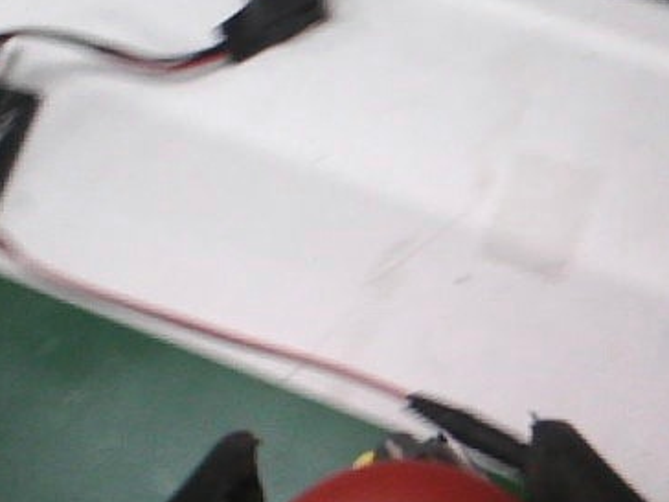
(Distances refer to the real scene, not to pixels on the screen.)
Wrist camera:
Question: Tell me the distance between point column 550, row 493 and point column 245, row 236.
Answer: 0.215 meters

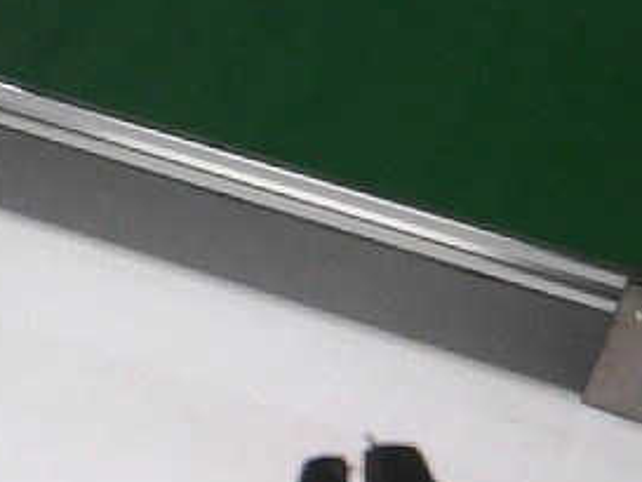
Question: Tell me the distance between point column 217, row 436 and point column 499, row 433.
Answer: 0.087 meters

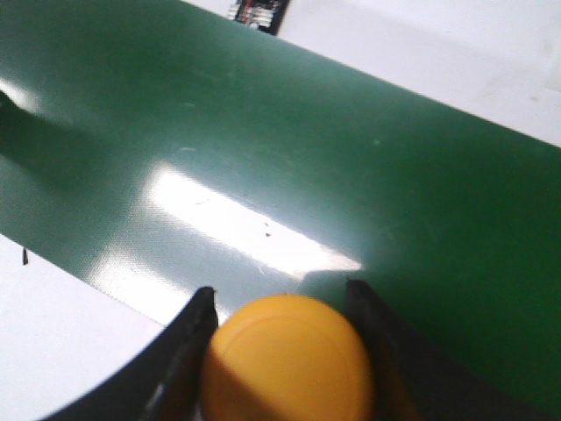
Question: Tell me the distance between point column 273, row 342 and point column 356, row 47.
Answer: 0.230 meters

